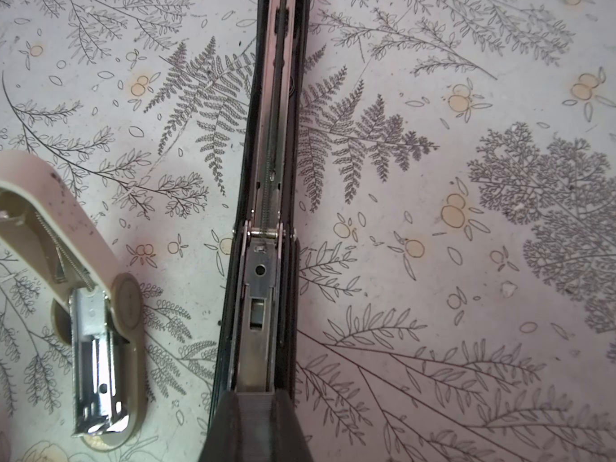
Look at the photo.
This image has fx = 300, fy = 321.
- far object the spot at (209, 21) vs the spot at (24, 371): The spot at (209, 21)
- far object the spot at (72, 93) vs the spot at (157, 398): The spot at (72, 93)
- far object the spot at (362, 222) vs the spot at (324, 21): The spot at (324, 21)
